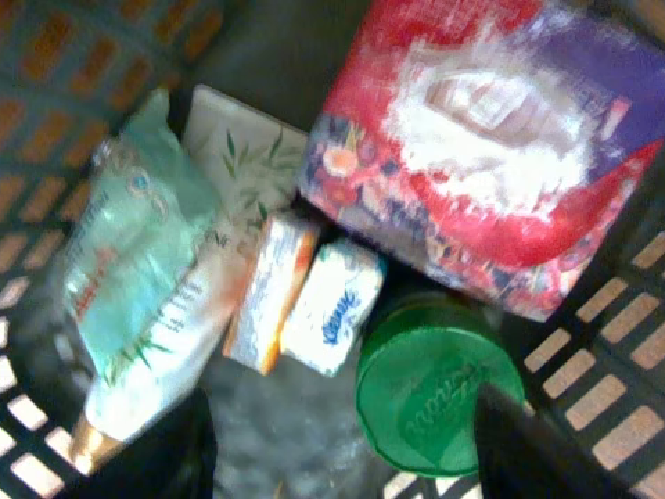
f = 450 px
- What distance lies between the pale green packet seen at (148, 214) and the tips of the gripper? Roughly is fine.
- 15 centimetres
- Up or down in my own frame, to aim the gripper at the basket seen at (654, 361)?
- down
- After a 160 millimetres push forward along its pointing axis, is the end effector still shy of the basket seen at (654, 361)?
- nope
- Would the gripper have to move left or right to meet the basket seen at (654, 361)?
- right
